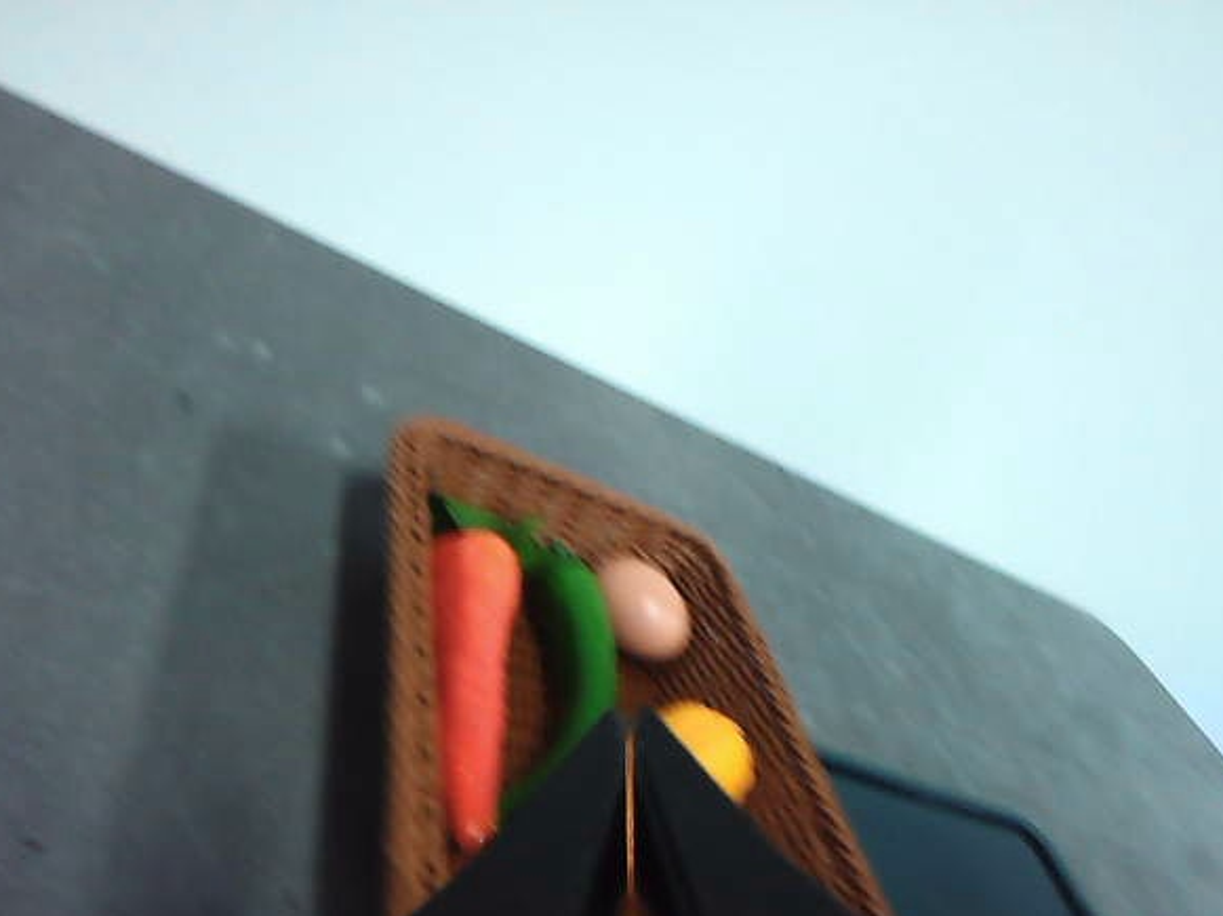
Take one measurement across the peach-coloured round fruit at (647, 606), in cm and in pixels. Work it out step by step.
Real size ≈ 5.6 cm
Edges: (633, 556), (663, 661)
Size in the image = √((663 - 633)² + (661 - 556)²) = 109 px
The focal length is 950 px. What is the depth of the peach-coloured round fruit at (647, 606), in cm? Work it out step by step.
Depth = focal length × real size / size in the image = 950 × 5.6 / 109 = 48.8 cm
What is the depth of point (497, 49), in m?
0.659
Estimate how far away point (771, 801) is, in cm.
39.9
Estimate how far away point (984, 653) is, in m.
0.850
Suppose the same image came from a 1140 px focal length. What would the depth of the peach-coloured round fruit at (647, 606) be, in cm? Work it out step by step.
Depth = focal length × real size / size in the image = 1140 × 5.6 / 109 = 58.6 cm
